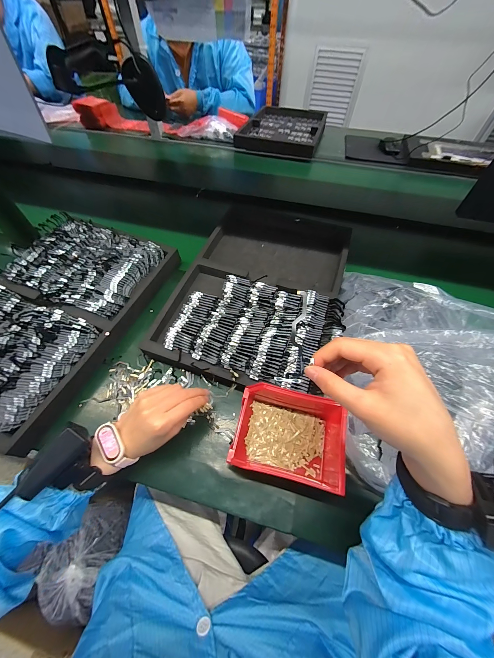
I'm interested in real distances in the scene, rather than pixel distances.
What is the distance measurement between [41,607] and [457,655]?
3.072 ft

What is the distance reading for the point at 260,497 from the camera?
0.32 metres

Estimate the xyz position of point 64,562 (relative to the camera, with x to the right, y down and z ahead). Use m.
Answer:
(-0.503, 0.647, 0.667)

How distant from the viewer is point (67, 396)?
1.254ft

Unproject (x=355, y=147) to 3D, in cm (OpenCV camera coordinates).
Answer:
(40.4, -67.9, 90.0)

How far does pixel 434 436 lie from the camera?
15.8 cm

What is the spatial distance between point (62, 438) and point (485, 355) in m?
0.44

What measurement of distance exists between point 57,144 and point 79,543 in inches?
57.70

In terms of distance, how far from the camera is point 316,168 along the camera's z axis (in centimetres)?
86.9

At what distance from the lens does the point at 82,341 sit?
410 millimetres

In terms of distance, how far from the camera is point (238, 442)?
328 millimetres

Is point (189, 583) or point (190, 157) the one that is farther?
point (190, 157)

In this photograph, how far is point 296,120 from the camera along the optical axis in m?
1.06

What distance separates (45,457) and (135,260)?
0.37 meters

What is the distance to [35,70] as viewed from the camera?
1192mm

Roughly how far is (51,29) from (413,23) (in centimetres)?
218.2

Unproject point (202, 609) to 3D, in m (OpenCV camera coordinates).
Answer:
(-0.065, 0.409, 0.351)

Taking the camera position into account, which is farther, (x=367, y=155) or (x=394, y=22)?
(x=394, y=22)

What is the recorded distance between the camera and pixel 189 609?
35.1 centimetres

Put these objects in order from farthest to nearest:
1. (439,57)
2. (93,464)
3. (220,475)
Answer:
(439,57) → (220,475) → (93,464)

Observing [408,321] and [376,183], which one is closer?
[408,321]

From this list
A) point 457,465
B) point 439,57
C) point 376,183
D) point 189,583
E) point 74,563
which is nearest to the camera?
point 457,465

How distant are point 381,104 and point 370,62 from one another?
29.2 cm
